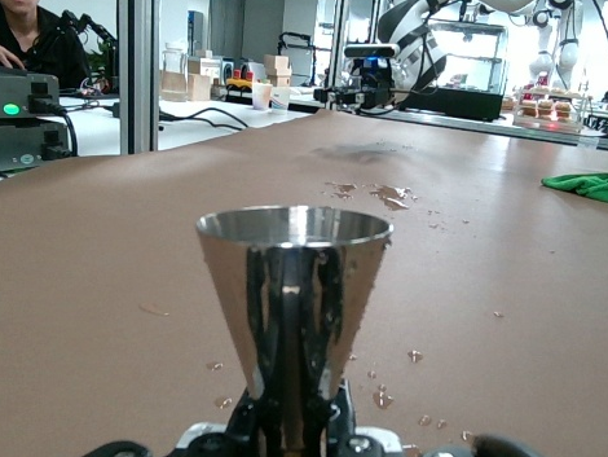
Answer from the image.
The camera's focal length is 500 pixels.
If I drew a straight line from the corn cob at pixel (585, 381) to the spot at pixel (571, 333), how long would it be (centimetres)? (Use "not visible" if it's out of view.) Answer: not visible
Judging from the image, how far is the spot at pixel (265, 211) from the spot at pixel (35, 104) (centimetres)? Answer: 64.7
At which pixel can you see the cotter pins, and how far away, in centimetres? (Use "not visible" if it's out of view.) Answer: not visible
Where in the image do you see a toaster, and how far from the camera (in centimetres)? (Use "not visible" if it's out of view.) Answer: not visible
